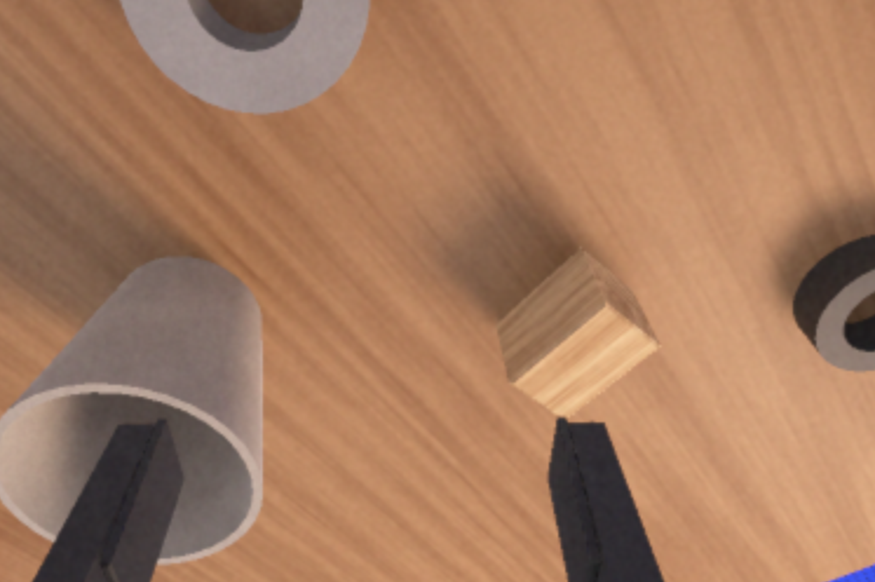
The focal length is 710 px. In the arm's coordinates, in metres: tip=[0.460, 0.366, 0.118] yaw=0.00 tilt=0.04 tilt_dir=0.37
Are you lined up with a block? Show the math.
Block: pixel (573, 336)
Spot straight below the gripper: (371, 169)
Gap right in the picture ≈ 0.068 m
Gap up in the picture ≈ -0.046 m
Picture right, in the arm's axes = (cos(yaw), sin(yaw)) = (cos(0.00), sin(0.00)) = (1.000, 0.000)
Picture up, in the arm's axes = (-sin(yaw), cos(yaw)) = (0.000, 1.000)
Move = gap right * picture right + gap up * picture up = 0.068 * (1.000, 0.000) + (-0.046) * (0.000, 1.000) = (0.068, -0.046) m
Goal = tip + move = (0.460, 0.366) + (0.068, -0.046) = (0.528, 0.320) m
Distance to move = sqrt(0.068^2 + (-0.046)^2) = 0.082 m
Lined up (within 0.02 m)? 0.082 >= 0.02, so no
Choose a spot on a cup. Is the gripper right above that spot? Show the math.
Cup: pixel (158, 353)
Spot straight below the gripper: (371, 169)
Gap right in the picture ≈ -0.062 m
Gap up in the picture ≈ -0.026 m
Picture right, in the arm's axes = (cos(yaw), sin(yaw)) = (cos(0.00), sin(0.00)) = (1.000, 0.000)
Picture up, in the arm's axes = (-sin(yaw), cos(yaw)) = (0.000, 1.000)
Move = gap right * picture right + gap up * picture up = -0.062 * (1.000, 0.000) + (-0.026) * (0.000, 1.000) = (-0.062, -0.026) m
Goal = tip + move = (0.460, 0.366) + (-0.062, -0.026) = (0.398, 0.340) m
Distance to move = sqrt((-0.062)^2 + (-0.026)^2) = 0.067 m
Lined up (within 0.02 m)? 0.067 >= 0.02, so no
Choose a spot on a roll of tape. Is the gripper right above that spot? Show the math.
Roll of tape: pixel (184, 5)
Spot straight below the gripper: (371, 169)
Gap right in the picture ≈ -0.050 m
Gap up in the picture ≈ 0.058 m
Picture right, in the arm's axes = (cos(yaw), sin(yaw)) = (cos(0.00), sin(0.00)) = (1.000, 0.000)
Picture up, in the arm's axes = (-sin(yaw), cos(yaw)) = (0.000, 1.000)
Move = gap right * picture right + gap up * picture up = -0.050 * (1.000, 0.000) + 0.058 * (0.000, 1.000) = (-0.050, 0.058) m
Goal = tip + move = (0.460, 0.366) + (-0.050, 0.058) = (0.410, 0.424) m
Distance to move = sqrt((-0.050)^2 + 0.058^2) = 0.077 m
Lined up (within 0.02 m)? 0.077 >= 0.02, so no
